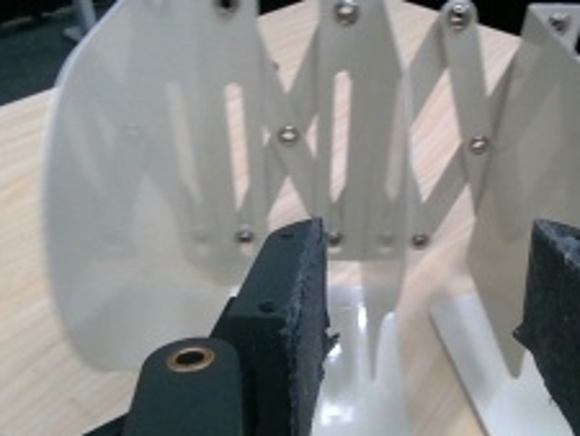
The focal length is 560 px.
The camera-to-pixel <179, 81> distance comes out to 22 cm.
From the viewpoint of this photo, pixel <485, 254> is 26 cm away.
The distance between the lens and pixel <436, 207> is 27 cm.
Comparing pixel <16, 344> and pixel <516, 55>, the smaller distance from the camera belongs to pixel <516, 55>.
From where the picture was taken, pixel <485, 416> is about 24 cm away.
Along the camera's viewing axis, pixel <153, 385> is 6 cm out.
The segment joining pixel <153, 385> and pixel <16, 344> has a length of 25 cm.
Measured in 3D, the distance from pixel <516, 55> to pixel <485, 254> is 9 cm.
